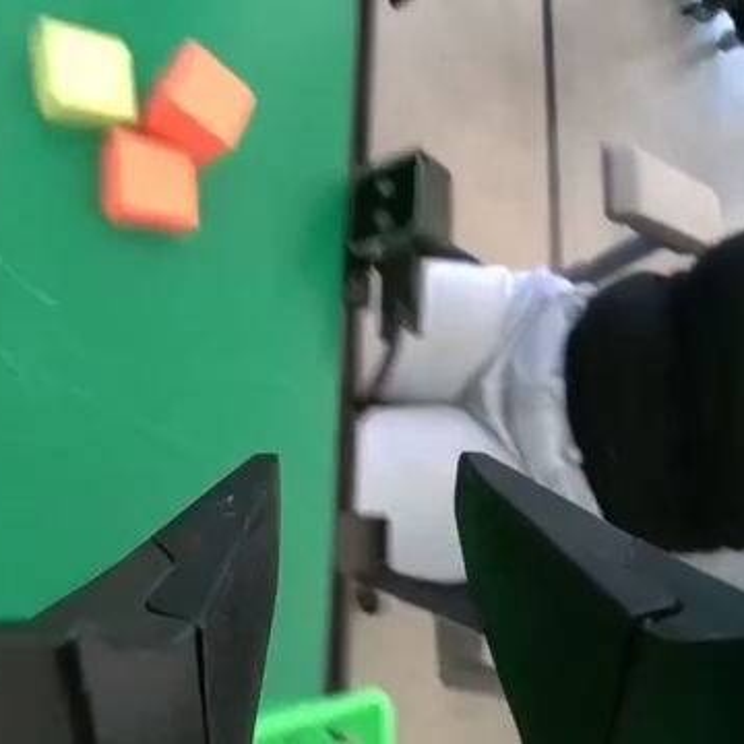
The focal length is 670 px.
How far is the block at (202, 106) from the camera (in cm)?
24.1
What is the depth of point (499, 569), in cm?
8.7
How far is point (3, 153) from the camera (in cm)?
22.3
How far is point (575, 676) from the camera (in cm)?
6.9
